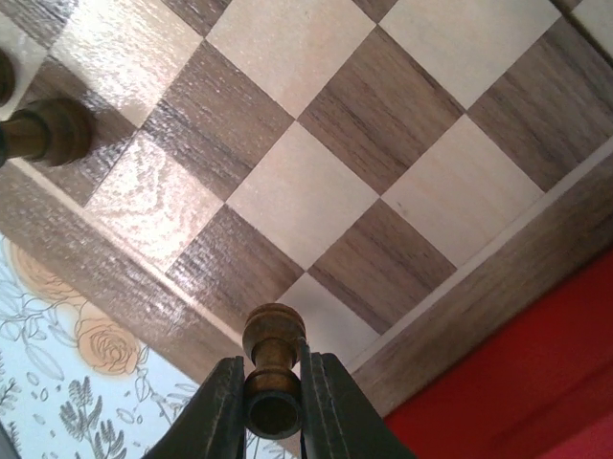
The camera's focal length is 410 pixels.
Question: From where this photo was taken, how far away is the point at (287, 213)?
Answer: Close to 11.6cm.

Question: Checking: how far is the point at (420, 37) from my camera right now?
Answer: I'd estimate 10.2cm.

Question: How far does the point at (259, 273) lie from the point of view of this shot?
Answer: 12.1cm.

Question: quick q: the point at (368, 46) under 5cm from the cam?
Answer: no

